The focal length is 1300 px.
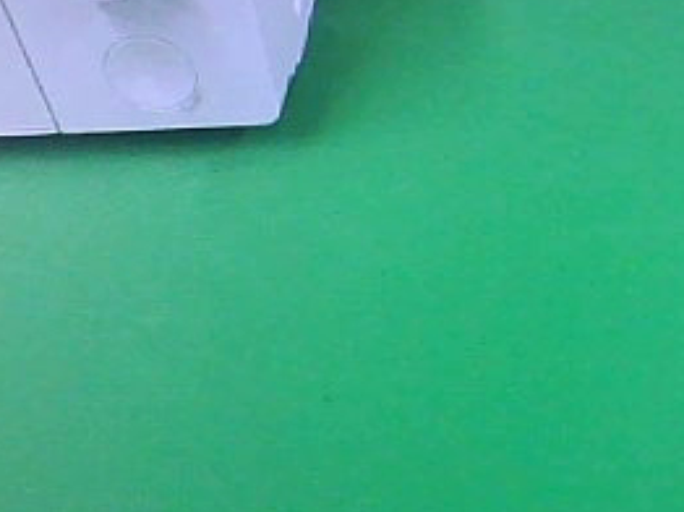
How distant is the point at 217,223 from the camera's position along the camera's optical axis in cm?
52.4

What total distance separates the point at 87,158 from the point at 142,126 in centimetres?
3.8

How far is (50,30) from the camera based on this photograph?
506 mm

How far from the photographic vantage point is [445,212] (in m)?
0.507

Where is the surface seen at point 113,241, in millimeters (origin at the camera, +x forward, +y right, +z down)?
(526, -89, -5)

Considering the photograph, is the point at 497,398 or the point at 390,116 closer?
the point at 497,398

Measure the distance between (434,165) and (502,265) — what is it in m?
0.061

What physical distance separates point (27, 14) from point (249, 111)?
87 millimetres

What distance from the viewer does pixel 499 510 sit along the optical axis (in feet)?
1.358

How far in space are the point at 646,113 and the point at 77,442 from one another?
25.7 cm

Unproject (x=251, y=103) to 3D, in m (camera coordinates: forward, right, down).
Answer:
(0.522, -0.035, -0.060)

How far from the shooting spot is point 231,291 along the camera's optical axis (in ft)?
1.633

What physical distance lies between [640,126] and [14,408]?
0.865ft

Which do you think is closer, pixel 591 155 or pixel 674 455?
pixel 674 455

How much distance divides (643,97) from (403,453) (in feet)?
0.641

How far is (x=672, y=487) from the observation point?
16.10 inches

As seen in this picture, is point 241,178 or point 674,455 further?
point 241,178

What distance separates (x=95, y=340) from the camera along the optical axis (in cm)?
49.2

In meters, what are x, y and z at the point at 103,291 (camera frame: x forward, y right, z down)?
(0.509, -0.090, 0.014)

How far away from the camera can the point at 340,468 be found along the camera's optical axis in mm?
436

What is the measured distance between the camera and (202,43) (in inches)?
19.78
